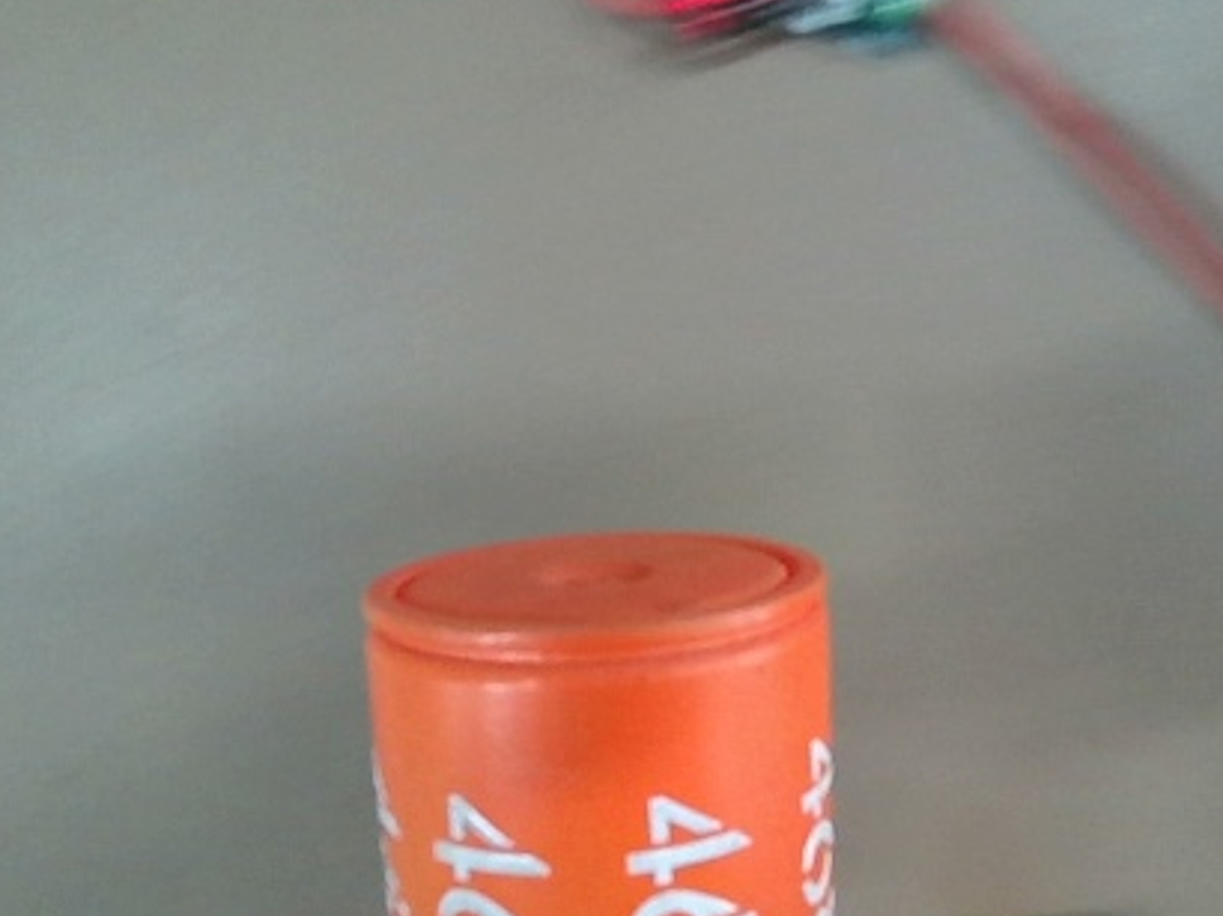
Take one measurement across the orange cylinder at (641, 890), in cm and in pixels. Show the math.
True size ~ 4.1 cm
Endpoints: (391, 898), (829, 885)
Apparent size = sqrt((829 - 391)**2 + (898 - 885)**2) = 438 px
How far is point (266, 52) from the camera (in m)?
0.23
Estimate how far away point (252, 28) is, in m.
0.23
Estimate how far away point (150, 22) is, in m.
0.23
